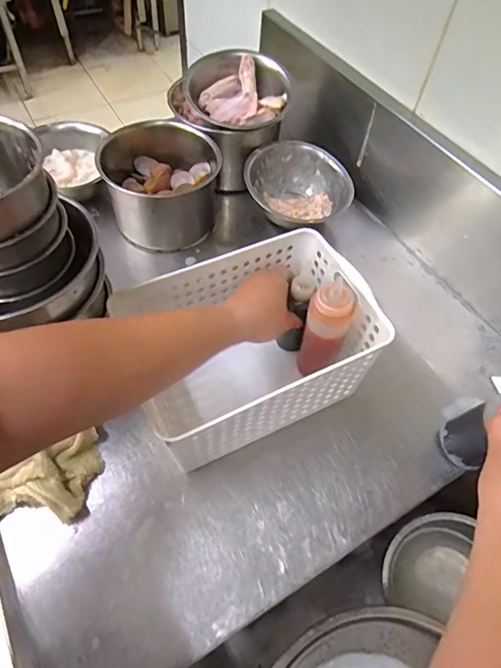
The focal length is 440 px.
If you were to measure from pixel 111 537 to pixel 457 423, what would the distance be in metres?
0.406

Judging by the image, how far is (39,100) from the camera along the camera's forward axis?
2.393 m

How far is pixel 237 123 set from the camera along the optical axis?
2.298 ft

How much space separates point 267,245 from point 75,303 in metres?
0.223

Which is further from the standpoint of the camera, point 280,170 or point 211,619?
point 280,170

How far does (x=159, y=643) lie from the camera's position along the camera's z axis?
16.16 inches

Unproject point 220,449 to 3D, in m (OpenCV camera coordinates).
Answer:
(-0.033, 0.128, 0.486)

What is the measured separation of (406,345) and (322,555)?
29.3 centimetres

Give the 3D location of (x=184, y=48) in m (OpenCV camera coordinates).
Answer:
(-0.167, -0.728, 1.115)

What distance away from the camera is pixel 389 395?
1.874 feet

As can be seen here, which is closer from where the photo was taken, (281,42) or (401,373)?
(401,373)

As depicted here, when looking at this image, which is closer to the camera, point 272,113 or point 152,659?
point 152,659

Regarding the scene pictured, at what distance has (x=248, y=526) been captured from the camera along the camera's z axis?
47.4 cm

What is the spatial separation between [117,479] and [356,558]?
1.489 feet

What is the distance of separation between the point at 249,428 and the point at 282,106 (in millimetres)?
515

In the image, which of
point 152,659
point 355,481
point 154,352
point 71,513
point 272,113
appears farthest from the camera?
point 272,113

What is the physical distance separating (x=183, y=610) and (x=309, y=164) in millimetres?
663

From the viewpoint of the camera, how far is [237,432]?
466 mm

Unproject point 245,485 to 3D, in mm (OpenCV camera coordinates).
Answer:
(-5, 172, 497)

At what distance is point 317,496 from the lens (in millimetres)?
493

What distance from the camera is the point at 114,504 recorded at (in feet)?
1.578

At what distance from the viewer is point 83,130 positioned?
765mm

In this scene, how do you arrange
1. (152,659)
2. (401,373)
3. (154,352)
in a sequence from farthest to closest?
(401,373), (152,659), (154,352)
